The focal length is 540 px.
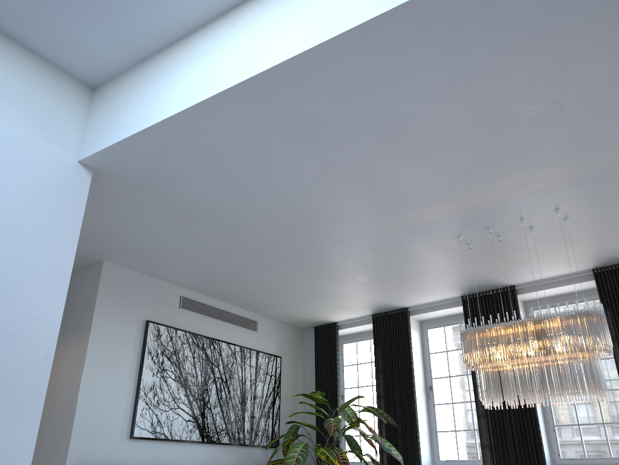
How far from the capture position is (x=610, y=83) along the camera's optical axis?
329cm

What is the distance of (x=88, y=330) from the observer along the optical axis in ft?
18.6

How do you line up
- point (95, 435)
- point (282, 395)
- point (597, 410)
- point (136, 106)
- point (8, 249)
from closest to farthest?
1. point (8, 249)
2. point (136, 106)
3. point (95, 435)
4. point (597, 410)
5. point (282, 395)

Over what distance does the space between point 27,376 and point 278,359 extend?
16.5ft

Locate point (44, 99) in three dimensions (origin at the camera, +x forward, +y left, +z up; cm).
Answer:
(402, 199, 84)

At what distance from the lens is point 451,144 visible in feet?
12.8

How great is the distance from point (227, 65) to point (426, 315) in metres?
5.32

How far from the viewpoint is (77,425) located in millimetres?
5277

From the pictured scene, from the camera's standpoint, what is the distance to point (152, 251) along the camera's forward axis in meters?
5.78

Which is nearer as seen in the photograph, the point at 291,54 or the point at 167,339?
the point at 291,54

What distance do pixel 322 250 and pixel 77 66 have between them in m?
2.94

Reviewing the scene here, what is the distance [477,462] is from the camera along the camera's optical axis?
265 inches

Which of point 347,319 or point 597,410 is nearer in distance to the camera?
point 597,410

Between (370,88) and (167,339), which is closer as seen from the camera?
(370,88)

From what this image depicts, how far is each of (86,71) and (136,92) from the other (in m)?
0.57

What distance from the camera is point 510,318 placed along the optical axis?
22.0ft

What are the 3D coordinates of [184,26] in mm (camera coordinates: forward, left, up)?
(3808, 892, 1311)

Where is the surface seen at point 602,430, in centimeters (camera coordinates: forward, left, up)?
(600, -329, -245)

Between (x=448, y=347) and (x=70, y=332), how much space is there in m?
4.90

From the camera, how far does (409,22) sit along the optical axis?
285 centimetres

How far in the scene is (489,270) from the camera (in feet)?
20.6

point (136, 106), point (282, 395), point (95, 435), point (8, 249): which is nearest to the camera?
point (8, 249)

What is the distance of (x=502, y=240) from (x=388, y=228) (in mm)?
1234
